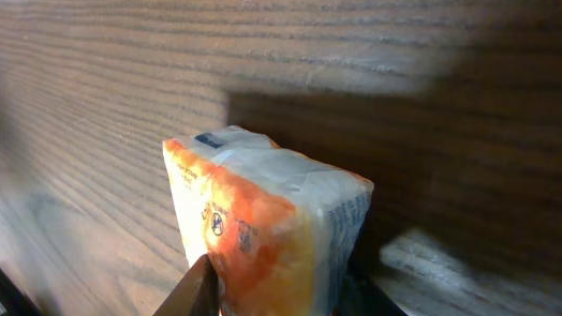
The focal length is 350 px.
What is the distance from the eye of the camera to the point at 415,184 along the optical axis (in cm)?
7.7

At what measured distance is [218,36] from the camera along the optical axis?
0.096 metres

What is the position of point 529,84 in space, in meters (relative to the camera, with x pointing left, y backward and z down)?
(-0.042, -0.060, -0.013)

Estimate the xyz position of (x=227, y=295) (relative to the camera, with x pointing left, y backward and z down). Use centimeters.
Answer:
(1.2, -8.0, 3.2)

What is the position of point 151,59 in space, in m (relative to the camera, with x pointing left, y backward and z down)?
(0.044, -0.117, -0.034)

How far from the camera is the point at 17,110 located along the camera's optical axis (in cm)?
21.2

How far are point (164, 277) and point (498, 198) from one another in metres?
0.143

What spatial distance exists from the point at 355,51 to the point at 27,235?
1.101 ft

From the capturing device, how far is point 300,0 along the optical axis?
0.259 feet

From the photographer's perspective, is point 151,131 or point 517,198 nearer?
point 517,198

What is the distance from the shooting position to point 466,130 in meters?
0.068

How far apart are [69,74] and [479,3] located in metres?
0.164

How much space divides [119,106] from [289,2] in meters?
0.090

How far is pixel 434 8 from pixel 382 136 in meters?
0.027

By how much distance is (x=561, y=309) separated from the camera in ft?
0.224

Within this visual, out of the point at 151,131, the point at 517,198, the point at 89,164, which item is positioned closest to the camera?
the point at 517,198

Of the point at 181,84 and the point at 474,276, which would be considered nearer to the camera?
the point at 474,276

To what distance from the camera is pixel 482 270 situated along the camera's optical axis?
0.244ft

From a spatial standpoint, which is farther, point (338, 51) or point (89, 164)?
point (89, 164)

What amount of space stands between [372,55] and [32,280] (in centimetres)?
40.3

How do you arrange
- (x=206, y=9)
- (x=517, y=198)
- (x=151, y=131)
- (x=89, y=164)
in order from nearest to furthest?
(x=517, y=198) < (x=206, y=9) < (x=151, y=131) < (x=89, y=164)

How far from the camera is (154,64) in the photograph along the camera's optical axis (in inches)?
4.60

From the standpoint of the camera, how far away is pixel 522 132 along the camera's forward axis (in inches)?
2.47
